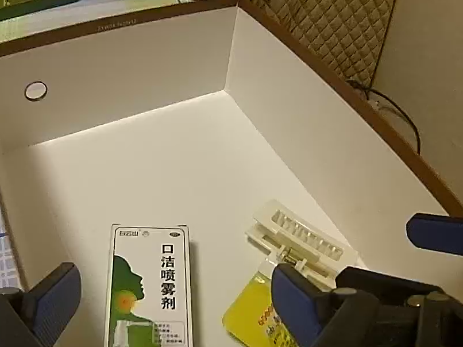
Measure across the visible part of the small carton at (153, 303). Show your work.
Actual size ~ 5.3 cm
Endpoints: (107, 302), (190, 304)
Apparent size = sqrt((190 - 107)**2 + (304 - 302)**2) = 83 px
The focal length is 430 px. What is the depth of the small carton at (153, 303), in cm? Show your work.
Distance = focal length * actual size / apparent size = 430 * 5.3 / 83 = 27.5 cm
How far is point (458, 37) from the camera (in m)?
0.684
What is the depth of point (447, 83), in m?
0.745
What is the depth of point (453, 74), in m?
0.723
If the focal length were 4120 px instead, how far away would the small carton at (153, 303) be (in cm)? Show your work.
Distance = focal length * actual size / apparent size = 4120 * 5.3 / 83 = 263.1 cm
